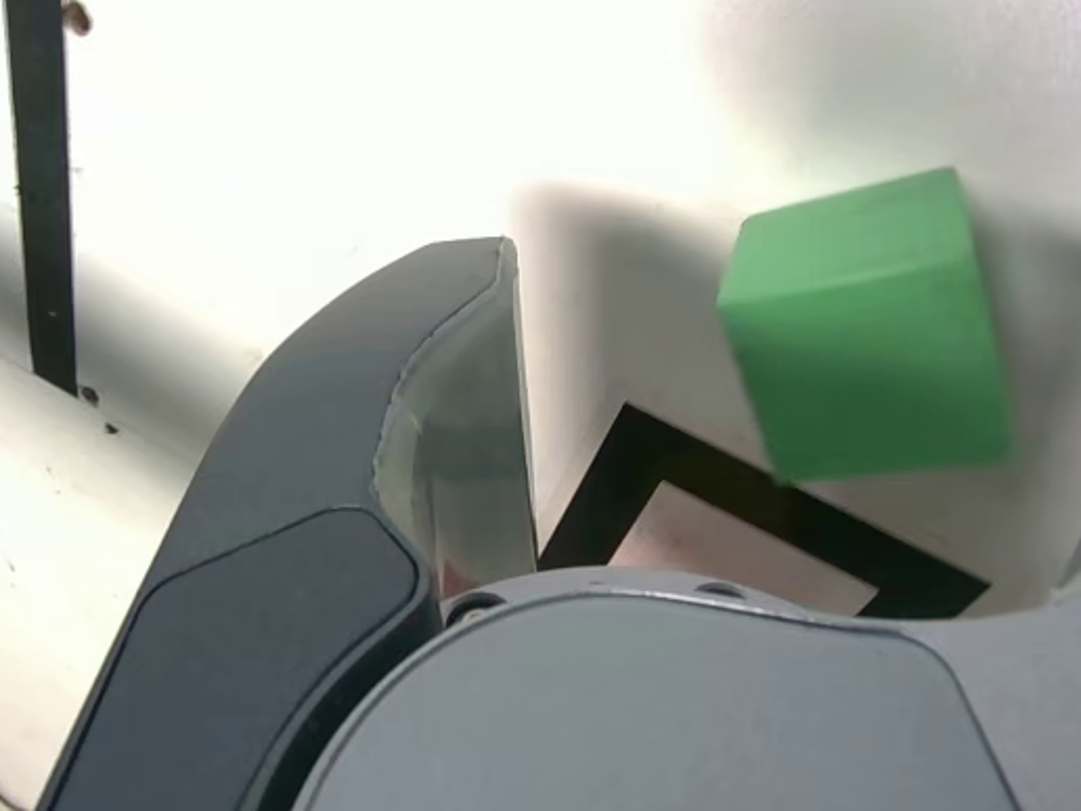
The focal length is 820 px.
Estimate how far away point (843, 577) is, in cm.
20.9
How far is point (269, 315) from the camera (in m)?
0.236
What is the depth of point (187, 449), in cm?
28.2
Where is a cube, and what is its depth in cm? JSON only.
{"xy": [851, 298], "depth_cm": 13.2}
